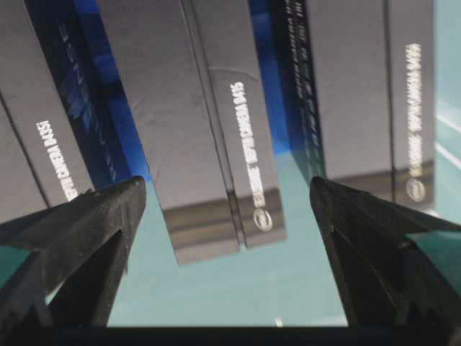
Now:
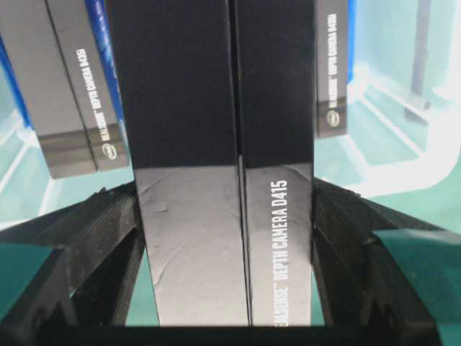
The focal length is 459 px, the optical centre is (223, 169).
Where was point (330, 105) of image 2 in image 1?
[412, 172]
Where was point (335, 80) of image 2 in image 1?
[418, 138]
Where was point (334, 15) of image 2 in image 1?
[419, 46]
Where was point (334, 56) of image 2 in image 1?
[417, 105]
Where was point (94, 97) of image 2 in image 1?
[68, 186]
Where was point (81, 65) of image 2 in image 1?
[46, 144]
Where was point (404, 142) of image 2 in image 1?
out of view
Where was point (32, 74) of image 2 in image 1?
out of view
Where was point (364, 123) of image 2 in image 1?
[448, 184]
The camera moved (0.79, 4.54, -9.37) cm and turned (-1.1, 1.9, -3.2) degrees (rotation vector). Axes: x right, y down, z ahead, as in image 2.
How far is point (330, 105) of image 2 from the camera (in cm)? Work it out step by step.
Same point in image 1: (412, 172)
Lens distortion: small
With the camera's turn undone = (412, 172) rotated by (1.1, -1.9, 3.2) degrees = (394, 173)
Parallax in y = 173 - 105 = 68 px
Pixels from centre = 173 - 169 = 4 px
Depth = (focal length * move down - pixels from centre * move ahead) / parallax = (459 * 4.54 - 4 * (-9.37)) / 68 = (2083.86 - (-37.48)) / 68 = 2121.34 / 68 = 31.2 cm
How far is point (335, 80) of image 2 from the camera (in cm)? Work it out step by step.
Same point in image 1: (418, 138)
Lens distortion: small
With the camera's turn undone = (418, 138) rotated by (1.1, -1.9, 3.2) degrees = (402, 140)
Parallax in x = 402 - 335 = 67 px
Pixels from centre = 402 - 223 = 179 px
Depth = (focal length * move right - pixels from centre * move ahead) / parallax = (459 * 0.79 - 179 * (-9.37)) / 67 = (362.61 - (-1677.23)) / 67 = 2039.84 / 67 = 30.4 cm
